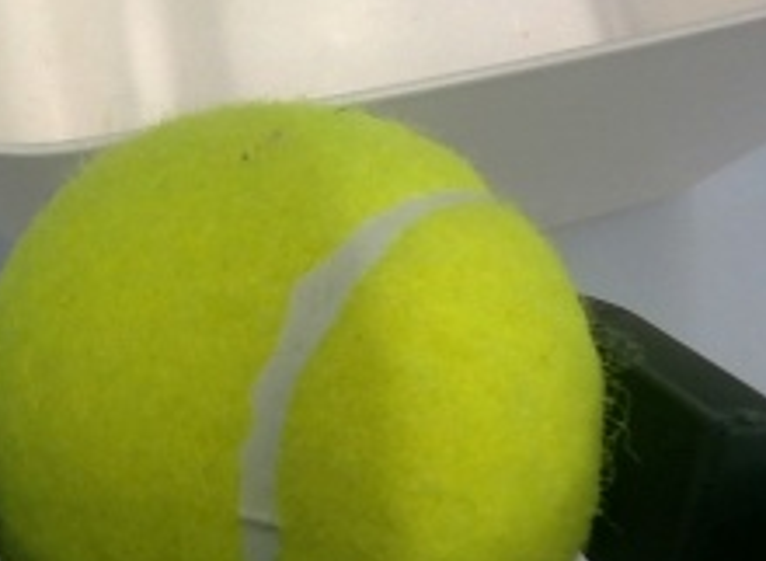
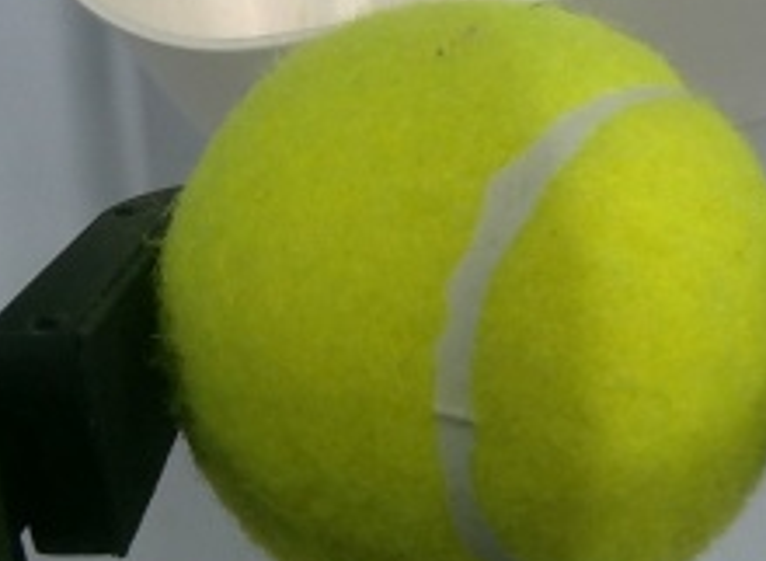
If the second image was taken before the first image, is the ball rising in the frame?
no
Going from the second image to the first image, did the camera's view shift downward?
no
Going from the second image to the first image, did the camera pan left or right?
right
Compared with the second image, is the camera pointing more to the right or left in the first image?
right
